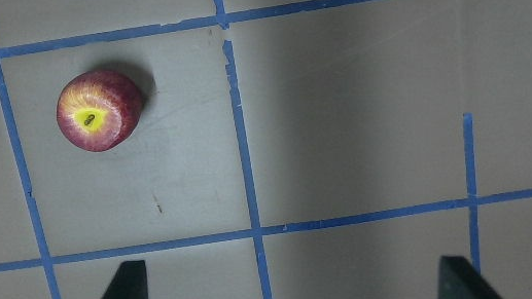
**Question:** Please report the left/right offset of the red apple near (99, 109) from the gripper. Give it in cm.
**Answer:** Estimate: 15.5 centimeters left.

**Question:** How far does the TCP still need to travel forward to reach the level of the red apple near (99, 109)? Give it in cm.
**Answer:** That'd be 27.9 centimeters.

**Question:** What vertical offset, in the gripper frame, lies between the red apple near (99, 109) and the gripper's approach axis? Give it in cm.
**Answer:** The red apple near (99, 109) is 1.5 centimeters up.

